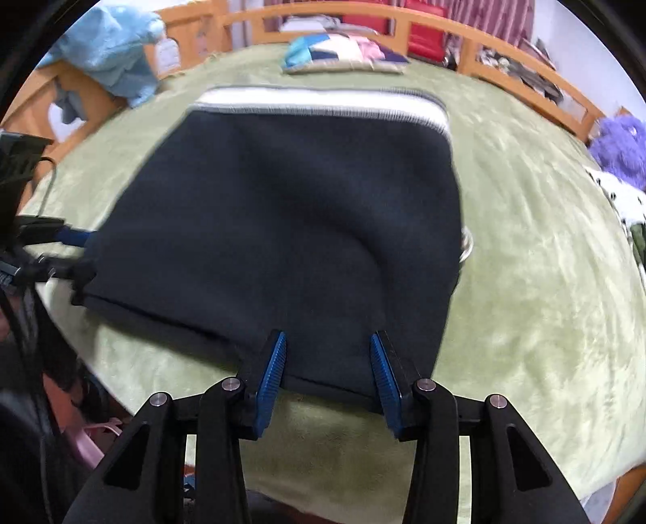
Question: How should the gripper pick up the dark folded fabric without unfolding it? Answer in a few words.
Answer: Pinch all the layers together, lift slowly

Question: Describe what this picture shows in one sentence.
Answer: A gripper with two blue-padded fingers is held over a folded black cloth item with a white band, lying on a pale green bedcover on a bed with wooden rails.

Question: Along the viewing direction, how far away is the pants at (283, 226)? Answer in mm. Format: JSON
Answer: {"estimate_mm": 145}

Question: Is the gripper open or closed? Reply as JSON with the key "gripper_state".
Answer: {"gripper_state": "open"}

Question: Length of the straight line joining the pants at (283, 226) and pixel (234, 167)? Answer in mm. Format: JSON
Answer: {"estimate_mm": 70}

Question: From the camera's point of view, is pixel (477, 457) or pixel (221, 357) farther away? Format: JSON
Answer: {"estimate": "pixel (221, 357)"}

